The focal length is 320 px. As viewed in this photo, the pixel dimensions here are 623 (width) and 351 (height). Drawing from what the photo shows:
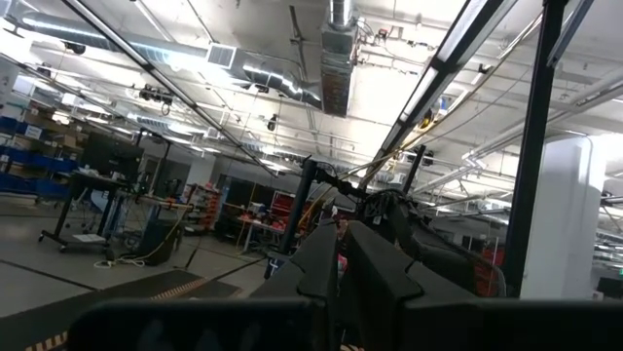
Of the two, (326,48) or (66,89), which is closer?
(326,48)

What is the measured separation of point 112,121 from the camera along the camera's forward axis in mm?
5419

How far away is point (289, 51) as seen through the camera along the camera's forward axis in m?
3.614

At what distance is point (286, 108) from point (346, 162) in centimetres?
146.4

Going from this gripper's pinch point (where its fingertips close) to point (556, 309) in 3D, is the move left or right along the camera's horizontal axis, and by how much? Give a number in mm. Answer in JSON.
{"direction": "right", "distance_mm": 17}

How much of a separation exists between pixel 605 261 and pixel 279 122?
5.149 m

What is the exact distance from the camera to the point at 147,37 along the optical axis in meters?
3.713

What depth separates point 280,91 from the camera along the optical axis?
3.764 meters

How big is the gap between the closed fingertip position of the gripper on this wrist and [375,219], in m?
0.480

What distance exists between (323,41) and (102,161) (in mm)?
2952

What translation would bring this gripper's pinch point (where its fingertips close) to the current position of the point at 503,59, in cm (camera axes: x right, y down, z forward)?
(159.4, -102.1, 253.6)

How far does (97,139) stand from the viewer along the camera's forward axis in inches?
145.13

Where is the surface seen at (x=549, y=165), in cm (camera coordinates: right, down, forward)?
(253.0, -14.2, 335.7)

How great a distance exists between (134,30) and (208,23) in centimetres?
114.7

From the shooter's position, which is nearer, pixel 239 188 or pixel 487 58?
pixel 487 58

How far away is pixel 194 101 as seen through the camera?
5152 mm

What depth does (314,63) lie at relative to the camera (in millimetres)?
3703

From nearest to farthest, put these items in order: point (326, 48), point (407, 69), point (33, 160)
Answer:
point (326, 48) → point (407, 69) → point (33, 160)

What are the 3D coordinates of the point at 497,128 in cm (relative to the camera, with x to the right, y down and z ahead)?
(226.8, -62.0, 386.9)

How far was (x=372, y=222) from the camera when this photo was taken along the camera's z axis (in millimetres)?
578

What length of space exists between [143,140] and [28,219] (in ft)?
6.314

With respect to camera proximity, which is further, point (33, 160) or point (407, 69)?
point (33, 160)

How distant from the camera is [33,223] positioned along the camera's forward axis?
4.340 m

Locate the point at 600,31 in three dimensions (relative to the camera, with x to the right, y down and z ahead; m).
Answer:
(2.141, -1.098, 2.344)

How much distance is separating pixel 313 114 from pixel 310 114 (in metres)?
0.063

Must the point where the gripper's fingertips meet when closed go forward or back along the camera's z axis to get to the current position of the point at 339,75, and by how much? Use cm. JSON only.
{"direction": "forward", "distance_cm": 318.1}

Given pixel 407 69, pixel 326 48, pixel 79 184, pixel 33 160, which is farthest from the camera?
pixel 33 160
